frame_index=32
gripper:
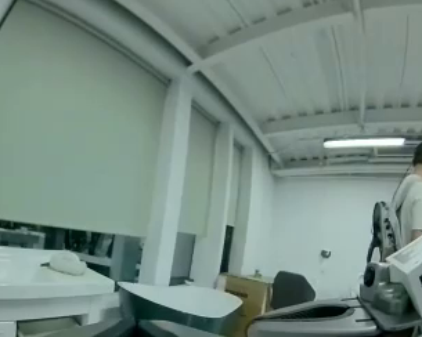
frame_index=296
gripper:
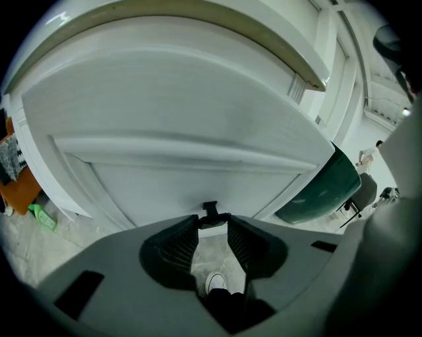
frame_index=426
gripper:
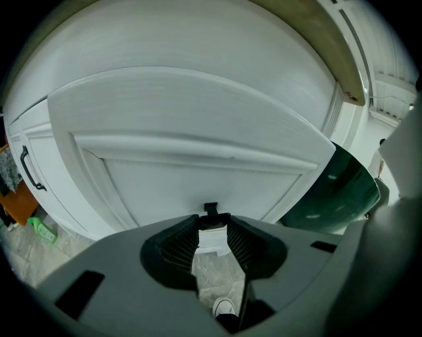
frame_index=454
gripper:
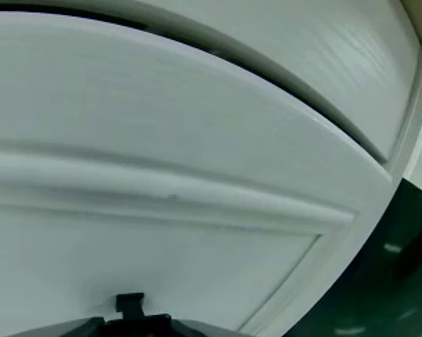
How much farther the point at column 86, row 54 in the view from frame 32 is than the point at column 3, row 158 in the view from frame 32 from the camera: 2.0 ft.
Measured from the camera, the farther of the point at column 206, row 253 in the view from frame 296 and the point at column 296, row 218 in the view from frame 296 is the point at column 296, row 218 in the view from frame 296.
